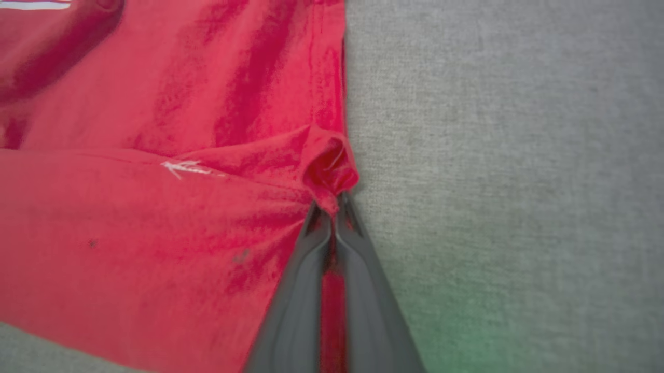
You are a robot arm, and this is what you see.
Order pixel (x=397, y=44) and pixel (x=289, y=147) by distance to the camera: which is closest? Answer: pixel (x=289, y=147)
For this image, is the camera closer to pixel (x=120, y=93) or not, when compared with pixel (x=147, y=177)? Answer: no
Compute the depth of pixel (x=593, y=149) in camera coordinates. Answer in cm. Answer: 9.4
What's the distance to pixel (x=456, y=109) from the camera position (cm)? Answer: 10.8
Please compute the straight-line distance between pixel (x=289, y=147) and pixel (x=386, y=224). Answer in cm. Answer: 5.0
